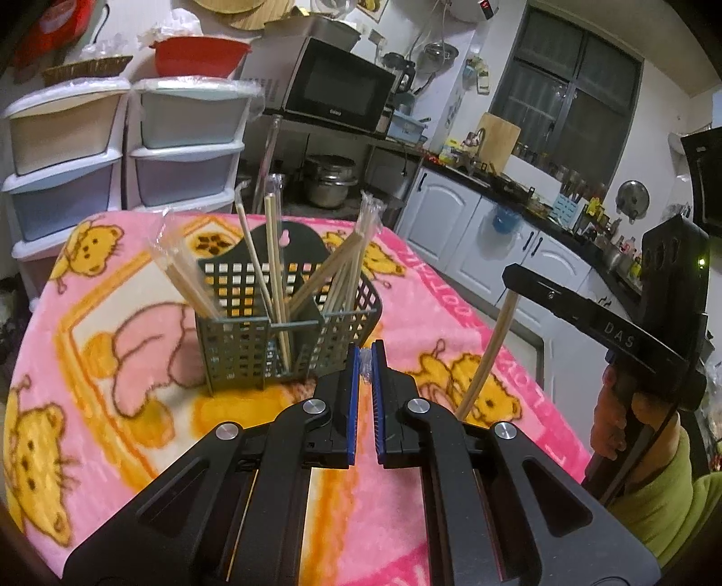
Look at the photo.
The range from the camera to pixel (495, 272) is 1.582 meters.
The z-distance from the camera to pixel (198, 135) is 0.529 meters.
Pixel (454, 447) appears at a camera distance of 0.059 meters.
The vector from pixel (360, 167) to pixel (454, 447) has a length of 1.883 meters.
